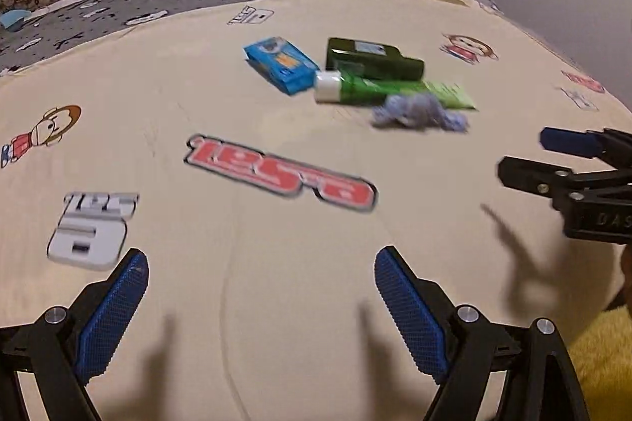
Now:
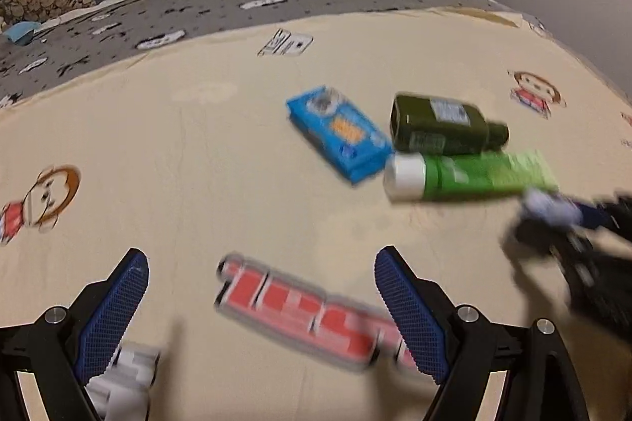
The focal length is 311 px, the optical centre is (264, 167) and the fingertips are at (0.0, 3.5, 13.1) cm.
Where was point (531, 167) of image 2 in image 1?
[445, 90]
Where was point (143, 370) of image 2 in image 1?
[124, 207]
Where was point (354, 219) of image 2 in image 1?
[289, 112]
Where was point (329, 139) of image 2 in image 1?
[273, 66]
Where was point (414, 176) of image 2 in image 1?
[331, 82]
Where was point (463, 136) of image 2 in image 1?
[379, 65]
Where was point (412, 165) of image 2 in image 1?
[330, 76]
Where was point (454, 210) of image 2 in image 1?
[368, 109]
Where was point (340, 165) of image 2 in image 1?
[280, 81]
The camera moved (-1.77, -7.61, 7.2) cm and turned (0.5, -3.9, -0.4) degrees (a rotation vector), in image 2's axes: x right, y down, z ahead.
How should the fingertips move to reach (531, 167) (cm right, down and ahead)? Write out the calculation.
In image 1: (445, 90)
Lens distortion: too large to triangulate
Depth ≈ 18.2 cm
Right of the camera ≈ 21.7 cm
Down from the camera ≈ 0.0 cm
From the fingertips = (right, down, depth) - fingertips = (21.7, 0.0, 18.2) - (0.0, 3.5, 13.1) = (21.7, -3.5, 5.1) cm
Between the fingers? no
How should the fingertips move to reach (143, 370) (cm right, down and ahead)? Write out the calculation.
In image 1: (124, 207)
Lens distortion: too large to triangulate
Depth ≈ 12.8 cm
Right of the camera ≈ -6.3 cm
Down from the camera ≈ 10.6 cm
From the fingertips = (right, down, depth) - fingertips = (-6.3, 10.6, 12.8) - (0.0, 3.5, 13.1) = (-6.3, 7.1, -0.3) cm
Between the fingers? no
